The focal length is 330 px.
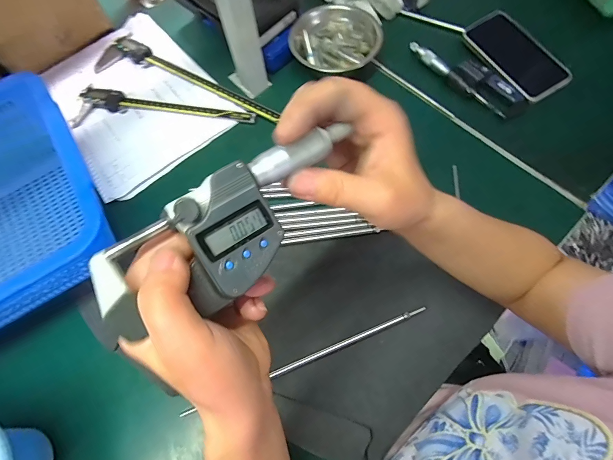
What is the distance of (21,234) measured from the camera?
0.433 m

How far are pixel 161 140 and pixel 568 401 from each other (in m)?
0.519

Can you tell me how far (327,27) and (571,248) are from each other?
2.813 ft

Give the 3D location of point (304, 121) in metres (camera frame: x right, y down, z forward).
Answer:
(-0.001, -0.055, 0.168)

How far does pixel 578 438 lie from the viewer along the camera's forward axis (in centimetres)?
18.5

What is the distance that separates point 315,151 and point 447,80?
1.280 feet

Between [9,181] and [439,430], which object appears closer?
[439,430]

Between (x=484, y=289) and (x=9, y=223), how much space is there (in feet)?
1.916

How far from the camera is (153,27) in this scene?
546 millimetres

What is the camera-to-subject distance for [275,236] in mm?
164

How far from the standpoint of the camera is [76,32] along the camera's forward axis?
1.712 ft

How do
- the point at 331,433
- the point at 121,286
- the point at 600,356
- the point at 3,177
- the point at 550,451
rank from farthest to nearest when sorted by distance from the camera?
1. the point at 3,177
2. the point at 331,433
3. the point at 600,356
4. the point at 550,451
5. the point at 121,286

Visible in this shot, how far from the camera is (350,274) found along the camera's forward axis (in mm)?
376

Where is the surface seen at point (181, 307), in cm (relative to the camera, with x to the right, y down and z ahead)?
(-5.5, 3.4, 14.4)

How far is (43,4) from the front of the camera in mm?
480

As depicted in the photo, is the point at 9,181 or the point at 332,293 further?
the point at 9,181

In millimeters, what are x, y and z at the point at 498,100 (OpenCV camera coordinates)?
(266, -179, 458)

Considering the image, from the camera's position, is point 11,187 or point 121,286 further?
point 11,187

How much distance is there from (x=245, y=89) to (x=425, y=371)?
444 millimetres

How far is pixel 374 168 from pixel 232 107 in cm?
35.6

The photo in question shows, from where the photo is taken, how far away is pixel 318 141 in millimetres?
176

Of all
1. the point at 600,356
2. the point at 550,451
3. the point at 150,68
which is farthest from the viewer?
the point at 150,68

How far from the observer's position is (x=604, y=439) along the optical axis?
178 millimetres
